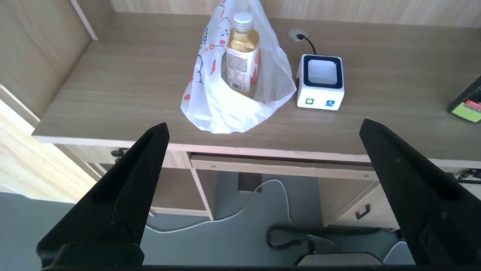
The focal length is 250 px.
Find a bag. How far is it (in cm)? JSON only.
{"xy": [221, 111], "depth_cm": 47.4}
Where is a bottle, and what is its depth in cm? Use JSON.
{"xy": [243, 45], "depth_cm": 48.4}
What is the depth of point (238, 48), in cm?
48.9
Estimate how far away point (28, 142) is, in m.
0.654
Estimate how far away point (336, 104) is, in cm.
55.0
